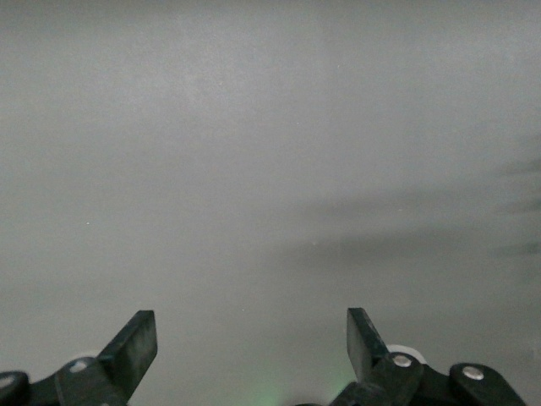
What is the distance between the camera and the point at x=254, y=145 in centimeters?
54.2
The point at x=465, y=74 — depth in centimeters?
51.0
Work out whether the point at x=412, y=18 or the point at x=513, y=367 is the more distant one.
point at x=513, y=367
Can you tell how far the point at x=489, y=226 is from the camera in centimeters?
56.8
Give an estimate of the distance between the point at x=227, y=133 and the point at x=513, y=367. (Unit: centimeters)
70.0
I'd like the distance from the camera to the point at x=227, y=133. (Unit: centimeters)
53.7
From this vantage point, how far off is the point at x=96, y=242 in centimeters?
58.6
